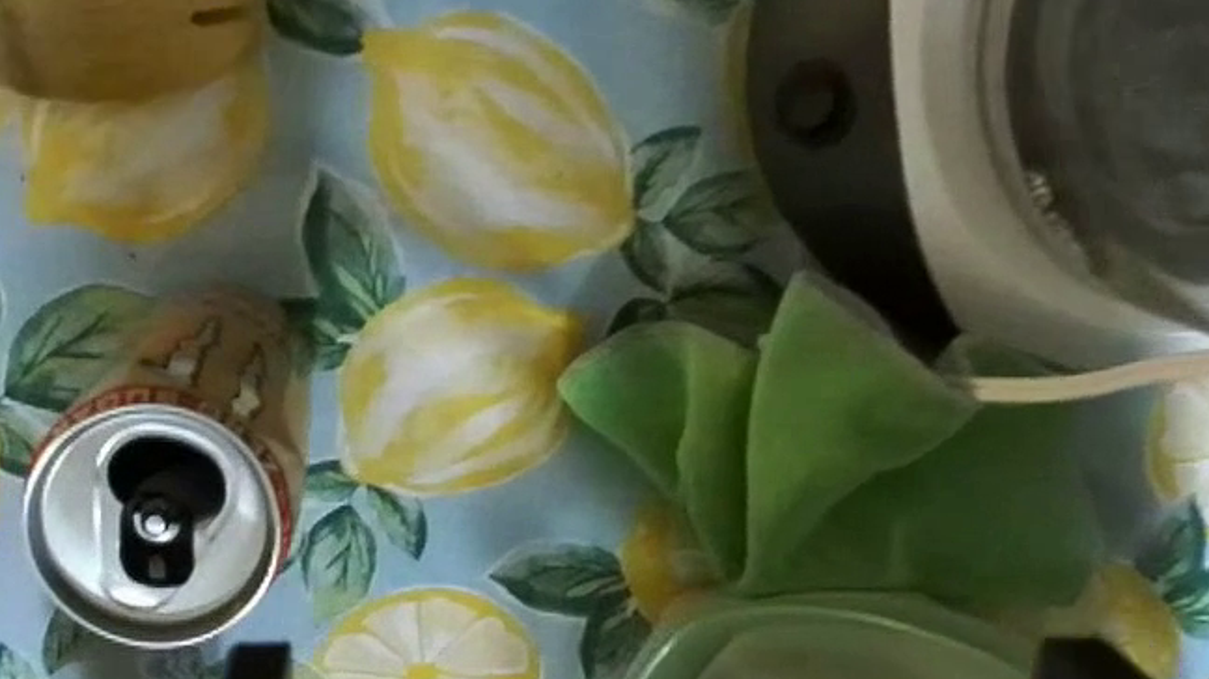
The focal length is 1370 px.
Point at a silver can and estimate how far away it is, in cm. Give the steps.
Pixel: (166, 472)
Opposite edges: (38, 456), (302, 479)
Size in the image = √((302 - 38)² + (479 - 456)²) = 265 px
True size ≈ 5.5 cm
Distance from the camera = focal length × true size / size in the image = 1370 × 5.5 / 265 = 28.4 cm
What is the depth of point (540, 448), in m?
0.443
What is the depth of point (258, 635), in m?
0.462
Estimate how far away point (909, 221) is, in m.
0.385
